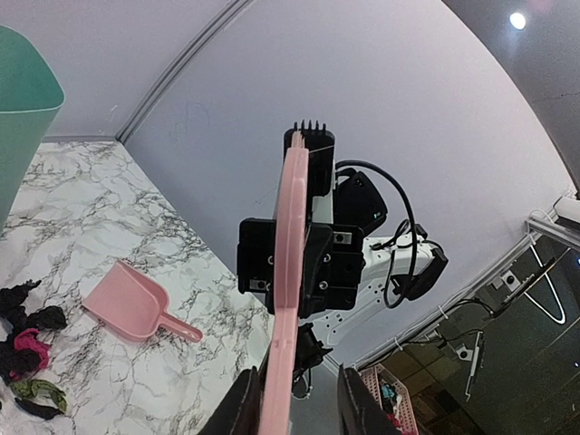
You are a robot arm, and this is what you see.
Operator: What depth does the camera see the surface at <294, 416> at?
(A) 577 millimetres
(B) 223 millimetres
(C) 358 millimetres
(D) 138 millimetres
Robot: (A) 577 millimetres
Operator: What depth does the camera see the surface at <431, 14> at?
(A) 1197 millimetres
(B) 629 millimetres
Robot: (B) 629 millimetres
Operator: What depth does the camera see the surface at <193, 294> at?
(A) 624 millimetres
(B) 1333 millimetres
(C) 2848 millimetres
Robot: (A) 624 millimetres
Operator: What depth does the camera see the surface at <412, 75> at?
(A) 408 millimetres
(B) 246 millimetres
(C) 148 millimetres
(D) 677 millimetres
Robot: (D) 677 millimetres
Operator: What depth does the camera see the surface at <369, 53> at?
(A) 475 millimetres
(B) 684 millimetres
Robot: (B) 684 millimetres
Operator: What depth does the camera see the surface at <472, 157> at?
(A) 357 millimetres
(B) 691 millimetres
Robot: (B) 691 millimetres
